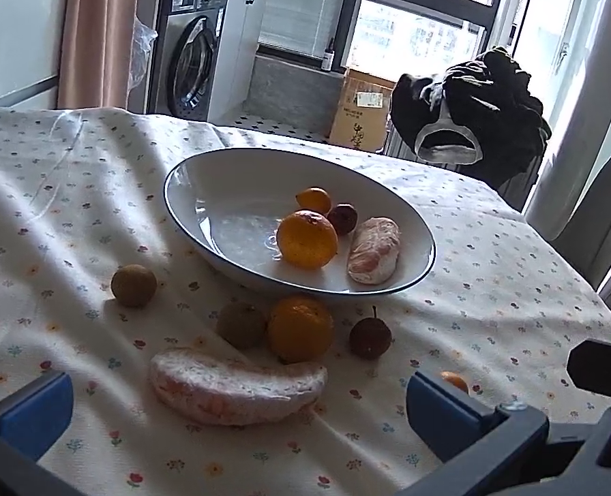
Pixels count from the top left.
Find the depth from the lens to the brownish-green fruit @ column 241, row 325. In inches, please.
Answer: 11.1 inches
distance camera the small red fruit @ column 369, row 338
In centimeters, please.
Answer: 30.6 centimeters
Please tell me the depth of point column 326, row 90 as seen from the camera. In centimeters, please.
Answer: 275.6 centimeters
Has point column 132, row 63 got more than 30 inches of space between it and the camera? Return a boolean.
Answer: True
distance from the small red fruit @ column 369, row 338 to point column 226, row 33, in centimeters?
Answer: 219.3 centimeters
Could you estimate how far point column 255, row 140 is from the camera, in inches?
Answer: 22.4 inches
